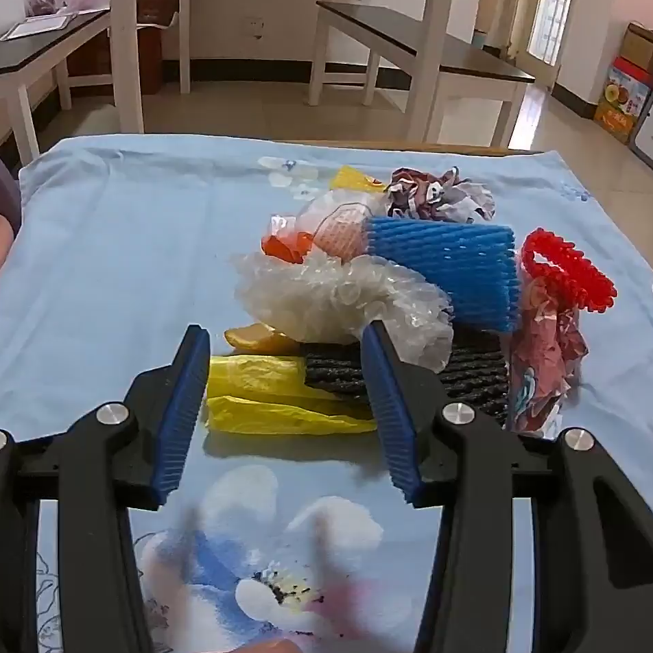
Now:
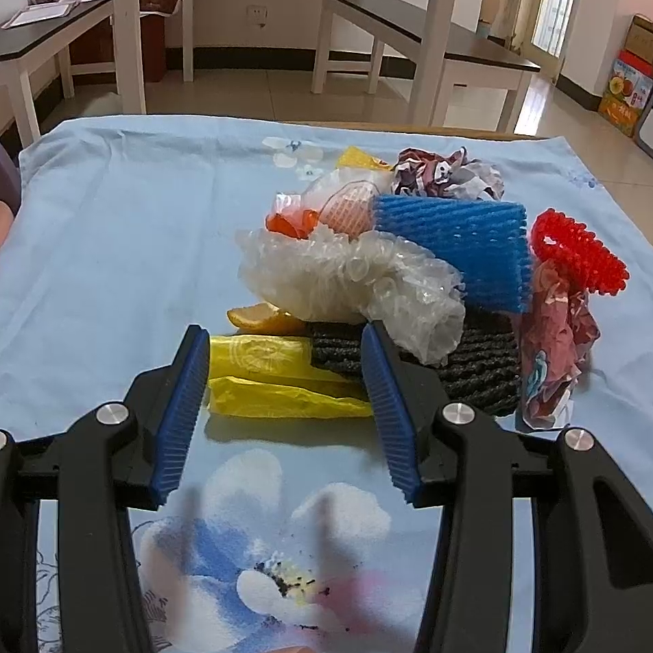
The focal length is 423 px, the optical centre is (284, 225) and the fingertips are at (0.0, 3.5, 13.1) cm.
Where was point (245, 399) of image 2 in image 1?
[242, 417]
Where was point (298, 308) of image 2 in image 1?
[292, 329]
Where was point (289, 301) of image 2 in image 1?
[284, 322]
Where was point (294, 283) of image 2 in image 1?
[288, 305]
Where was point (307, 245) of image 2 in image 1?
[301, 270]
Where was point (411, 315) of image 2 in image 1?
[400, 338]
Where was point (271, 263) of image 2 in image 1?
[266, 286]
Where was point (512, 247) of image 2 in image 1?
[501, 269]
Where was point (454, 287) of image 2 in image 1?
[442, 310]
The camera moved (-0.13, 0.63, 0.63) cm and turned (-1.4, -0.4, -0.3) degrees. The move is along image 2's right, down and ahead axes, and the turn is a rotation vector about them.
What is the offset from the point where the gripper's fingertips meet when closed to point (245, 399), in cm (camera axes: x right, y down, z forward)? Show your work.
In image 1: (242, 417)
Lens distortion: too large to triangulate
Depth by eye: about 15.8 cm
Right of the camera: about -1.6 cm
Down from the camera: about 6.9 cm
From the fingertips = (right, down, depth) - fingertips = (-1.6, 6.9, 15.8) - (0.0, 3.5, 13.1) = (-1.6, 3.4, 2.7) cm
Between the fingers? no
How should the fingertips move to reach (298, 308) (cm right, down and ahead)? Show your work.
In image 1: (292, 329)
Lens distortion: too large to triangulate
Depth by eye: about 18.1 cm
Right of the camera = (x - centre x) * depth / focal length = (298 - 284) * 18.1 / 423 = 0.6 cm
Down from the camera = (y - centre y) * depth / focal length = (308 - 225) * 18.1 / 423 = 3.6 cm
From the fingertips = (right, down, depth) - fingertips = (0.6, 3.6, 18.1) - (0.0, 3.5, 13.1) = (0.6, 0.1, 5.0) cm
Between the fingers? no
